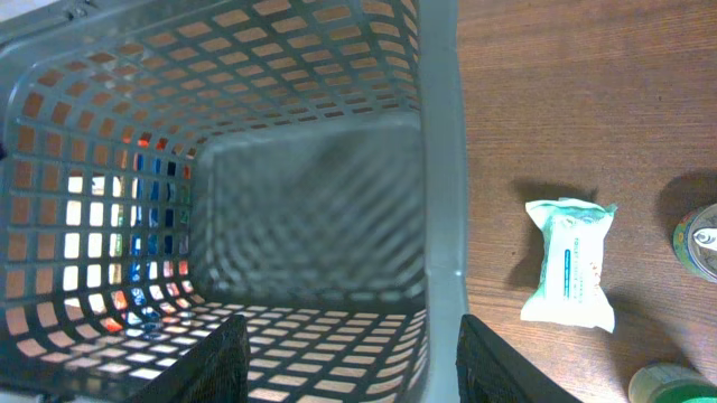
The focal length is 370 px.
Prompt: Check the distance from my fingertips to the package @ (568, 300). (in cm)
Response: 32.5 centimetres

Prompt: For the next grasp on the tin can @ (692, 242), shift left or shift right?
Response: right

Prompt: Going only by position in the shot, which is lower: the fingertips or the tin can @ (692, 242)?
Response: the fingertips

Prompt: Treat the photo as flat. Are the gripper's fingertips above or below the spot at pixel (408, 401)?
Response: above

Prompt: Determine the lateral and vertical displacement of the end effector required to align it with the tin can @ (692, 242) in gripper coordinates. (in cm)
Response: right by 29.6 centimetres, then down by 9.4 centimetres

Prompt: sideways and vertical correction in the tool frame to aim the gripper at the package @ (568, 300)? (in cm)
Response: right by 20.1 centimetres, then down by 15.7 centimetres

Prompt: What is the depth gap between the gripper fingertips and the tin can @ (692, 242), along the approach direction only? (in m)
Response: 0.204 metres

